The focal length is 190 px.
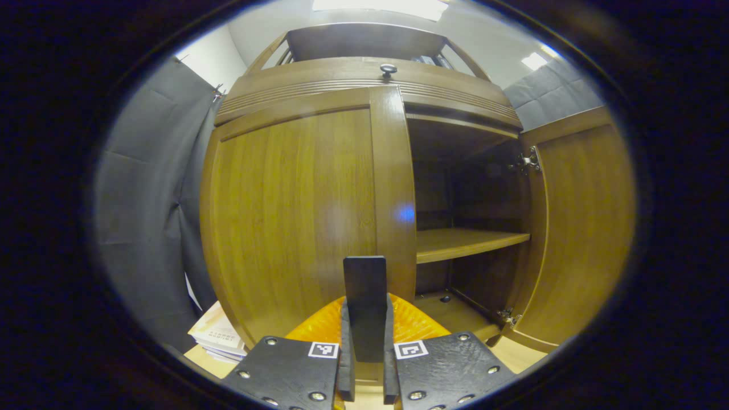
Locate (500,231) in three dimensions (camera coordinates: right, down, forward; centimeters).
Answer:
(31.0, 6.2, 32.3)

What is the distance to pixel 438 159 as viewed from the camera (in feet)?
1.571

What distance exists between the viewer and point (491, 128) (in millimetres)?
238

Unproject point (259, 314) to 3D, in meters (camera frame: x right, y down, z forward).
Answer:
(-0.145, 0.170, 0.183)

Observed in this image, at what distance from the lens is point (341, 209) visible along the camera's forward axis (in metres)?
0.175

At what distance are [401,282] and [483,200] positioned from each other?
386 mm

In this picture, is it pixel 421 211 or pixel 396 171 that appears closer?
pixel 396 171

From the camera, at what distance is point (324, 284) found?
173 mm

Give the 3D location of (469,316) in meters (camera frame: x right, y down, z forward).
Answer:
(0.287, 0.338, 0.347)

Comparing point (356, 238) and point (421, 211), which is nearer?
point (356, 238)

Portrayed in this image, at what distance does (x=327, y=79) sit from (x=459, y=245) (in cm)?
35.6

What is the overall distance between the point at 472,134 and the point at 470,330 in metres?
0.500

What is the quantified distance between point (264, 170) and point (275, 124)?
0.220 feet

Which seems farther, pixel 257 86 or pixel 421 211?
pixel 421 211

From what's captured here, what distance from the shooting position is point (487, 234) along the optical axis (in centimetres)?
30.9

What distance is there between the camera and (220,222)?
0.189m

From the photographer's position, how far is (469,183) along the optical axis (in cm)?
46.1

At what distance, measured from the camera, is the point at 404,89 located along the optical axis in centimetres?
21.4

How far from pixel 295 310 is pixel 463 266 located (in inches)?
19.68

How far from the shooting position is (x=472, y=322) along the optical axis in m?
0.319

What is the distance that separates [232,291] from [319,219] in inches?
7.62
